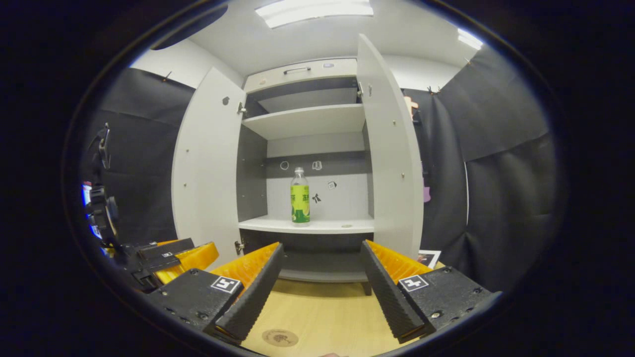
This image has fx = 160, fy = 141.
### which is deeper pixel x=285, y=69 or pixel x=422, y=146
pixel x=422, y=146

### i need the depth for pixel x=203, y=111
325 mm

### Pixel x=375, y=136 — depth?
380 mm

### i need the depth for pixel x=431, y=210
837 mm

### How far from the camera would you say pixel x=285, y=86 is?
525 mm

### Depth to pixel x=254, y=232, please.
632 mm

